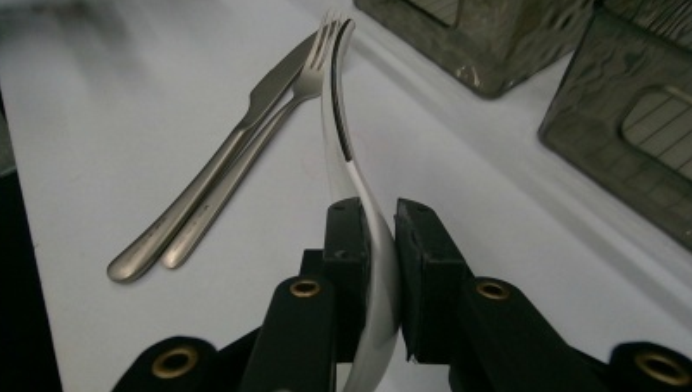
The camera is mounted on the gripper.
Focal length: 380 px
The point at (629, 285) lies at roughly 0.164 m from the camera.
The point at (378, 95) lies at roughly 0.240 m from the camera.
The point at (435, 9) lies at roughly 0.223 m from the camera.
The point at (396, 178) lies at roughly 0.205 m from the camera.
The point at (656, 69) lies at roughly 0.142 m from the camera.
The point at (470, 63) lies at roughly 0.222 m from the camera.
